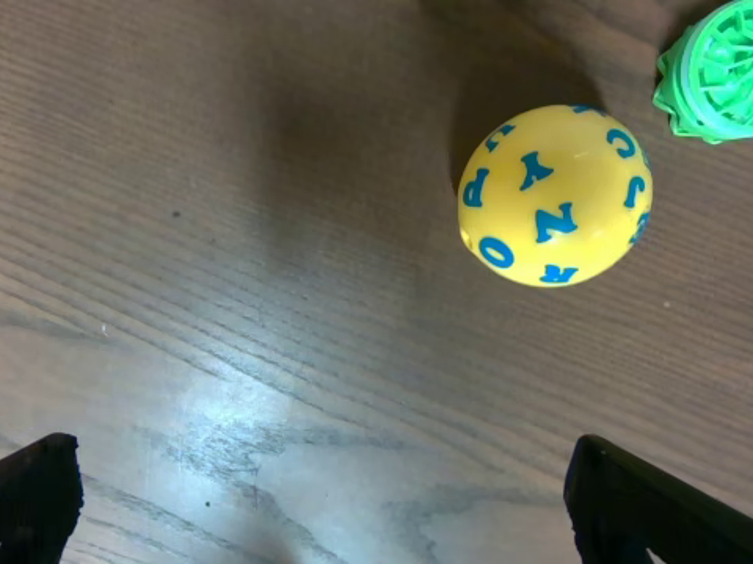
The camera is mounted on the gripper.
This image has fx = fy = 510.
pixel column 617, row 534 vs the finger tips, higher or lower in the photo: lower
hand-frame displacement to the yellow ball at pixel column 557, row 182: right 3.1 inches / up 1.2 inches / forward 3.5 inches
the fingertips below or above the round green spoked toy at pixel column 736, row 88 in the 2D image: below
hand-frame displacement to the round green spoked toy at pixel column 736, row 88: right 6.4 inches / up 2.1 inches / forward 5.4 inches
